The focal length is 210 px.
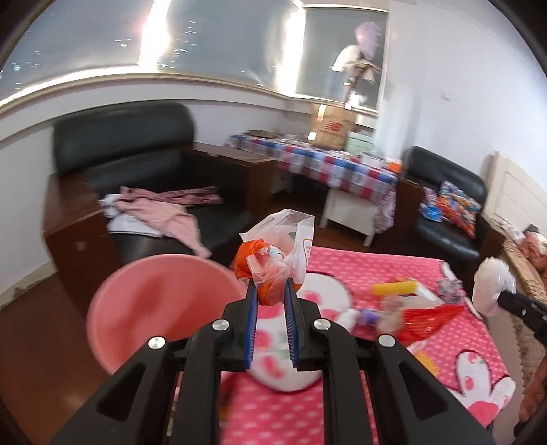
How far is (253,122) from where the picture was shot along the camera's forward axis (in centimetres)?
179.6

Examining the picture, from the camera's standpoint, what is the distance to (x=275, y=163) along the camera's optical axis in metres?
0.898

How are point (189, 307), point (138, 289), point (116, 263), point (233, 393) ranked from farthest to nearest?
point (116, 263), point (189, 307), point (138, 289), point (233, 393)

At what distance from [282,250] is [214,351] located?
0.091m

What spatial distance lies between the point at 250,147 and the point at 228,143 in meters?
0.221

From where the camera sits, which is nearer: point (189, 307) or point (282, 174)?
point (189, 307)

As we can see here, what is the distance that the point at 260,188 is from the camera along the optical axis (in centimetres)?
88.9

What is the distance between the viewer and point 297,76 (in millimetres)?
1797

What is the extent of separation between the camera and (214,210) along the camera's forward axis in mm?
803

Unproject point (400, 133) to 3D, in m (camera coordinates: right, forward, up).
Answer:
(1.098, 1.419, 0.851)

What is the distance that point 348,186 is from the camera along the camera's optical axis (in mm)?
1300

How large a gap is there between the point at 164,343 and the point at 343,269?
37.7 centimetres

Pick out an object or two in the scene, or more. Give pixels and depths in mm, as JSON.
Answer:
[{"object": "pink bin", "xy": [150, 308], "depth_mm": 322}, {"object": "red wrapper", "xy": [431, 320], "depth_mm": 196}]

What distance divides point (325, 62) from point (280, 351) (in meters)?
2.382

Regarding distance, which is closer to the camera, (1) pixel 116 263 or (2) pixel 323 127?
(1) pixel 116 263

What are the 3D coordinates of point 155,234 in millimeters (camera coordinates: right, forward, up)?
(-370, 600, -7)

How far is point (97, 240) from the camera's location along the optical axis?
0.373 meters

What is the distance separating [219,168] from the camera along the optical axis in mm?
879
